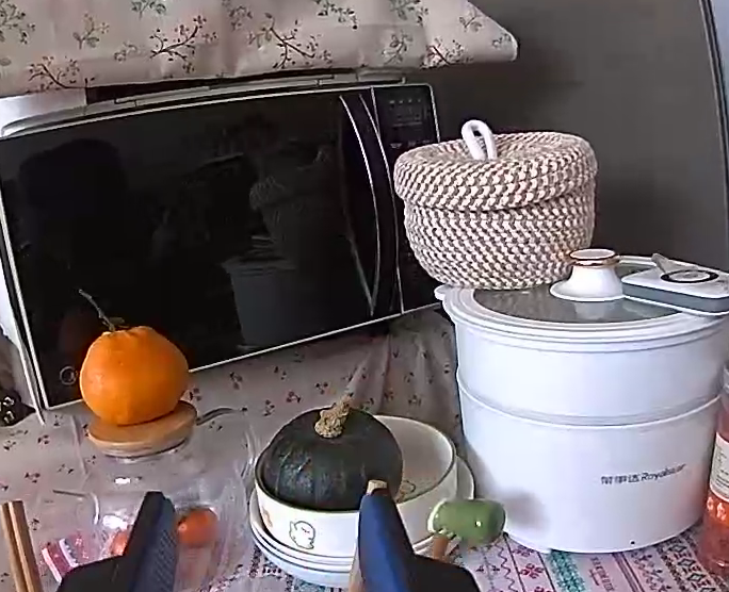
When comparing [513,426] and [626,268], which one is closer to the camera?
[513,426]

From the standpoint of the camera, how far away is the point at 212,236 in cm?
58.8

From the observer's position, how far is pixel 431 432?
1.687 feet

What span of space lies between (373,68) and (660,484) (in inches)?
18.28

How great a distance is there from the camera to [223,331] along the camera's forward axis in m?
0.608

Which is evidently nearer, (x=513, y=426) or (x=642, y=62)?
(x=513, y=426)

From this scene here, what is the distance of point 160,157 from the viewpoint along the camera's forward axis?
54.8cm

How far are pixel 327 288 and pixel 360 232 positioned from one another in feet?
0.218

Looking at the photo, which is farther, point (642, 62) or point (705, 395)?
point (642, 62)

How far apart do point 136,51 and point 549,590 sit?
20.80 inches

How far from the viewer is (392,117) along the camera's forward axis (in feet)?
2.167

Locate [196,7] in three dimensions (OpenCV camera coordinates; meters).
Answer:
(-0.139, -0.257, 0.526)

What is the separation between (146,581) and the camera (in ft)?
0.285

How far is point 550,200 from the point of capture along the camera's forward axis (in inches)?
18.52

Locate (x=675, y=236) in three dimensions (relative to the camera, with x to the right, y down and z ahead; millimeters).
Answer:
(342, -69, 661)

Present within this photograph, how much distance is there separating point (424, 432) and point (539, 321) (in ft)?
0.488

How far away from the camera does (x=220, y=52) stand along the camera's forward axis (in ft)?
1.802
